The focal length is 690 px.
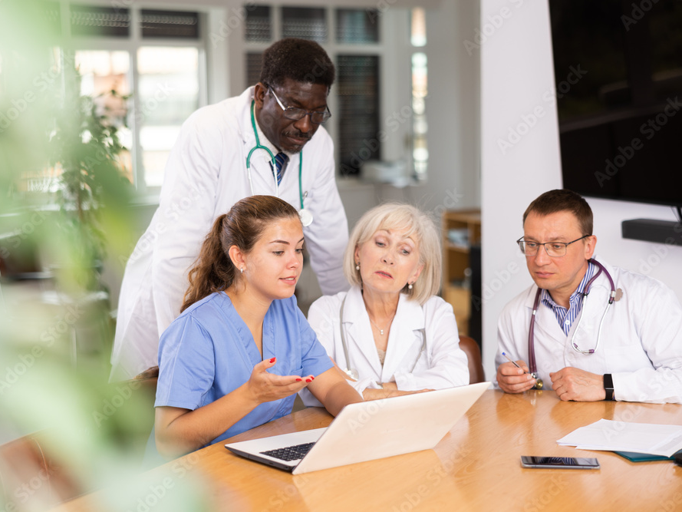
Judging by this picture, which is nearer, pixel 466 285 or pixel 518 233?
pixel 518 233

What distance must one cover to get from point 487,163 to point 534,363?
1553mm

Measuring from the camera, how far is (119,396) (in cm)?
39

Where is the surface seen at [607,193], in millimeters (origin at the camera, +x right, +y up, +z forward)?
(1123, 266, 2938)

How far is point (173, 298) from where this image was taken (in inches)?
83.3

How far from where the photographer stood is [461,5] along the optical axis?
6849 mm

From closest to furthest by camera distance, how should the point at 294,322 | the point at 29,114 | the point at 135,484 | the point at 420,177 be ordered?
the point at 29,114 < the point at 135,484 < the point at 294,322 < the point at 420,177

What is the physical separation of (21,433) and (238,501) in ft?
3.25

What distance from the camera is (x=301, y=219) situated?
2038 millimetres

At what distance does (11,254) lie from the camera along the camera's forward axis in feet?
1.07

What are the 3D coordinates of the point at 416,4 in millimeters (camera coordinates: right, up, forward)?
(759, 2507, 6929)

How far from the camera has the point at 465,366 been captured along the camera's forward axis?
85.3 inches

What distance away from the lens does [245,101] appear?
2.24m

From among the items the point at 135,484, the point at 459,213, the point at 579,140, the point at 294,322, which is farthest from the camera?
the point at 459,213

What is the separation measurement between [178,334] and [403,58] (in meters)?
6.65

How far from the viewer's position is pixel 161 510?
18.1 inches

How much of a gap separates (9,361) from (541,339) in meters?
2.01

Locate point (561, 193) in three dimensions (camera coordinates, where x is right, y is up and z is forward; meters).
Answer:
(0.68, 0.19, 2.14)

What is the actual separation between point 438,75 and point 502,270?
13.9ft

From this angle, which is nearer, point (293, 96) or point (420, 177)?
point (293, 96)

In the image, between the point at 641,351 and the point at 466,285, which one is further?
the point at 466,285

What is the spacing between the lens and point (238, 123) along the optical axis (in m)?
2.24

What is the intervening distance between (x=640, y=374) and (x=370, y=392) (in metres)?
0.74
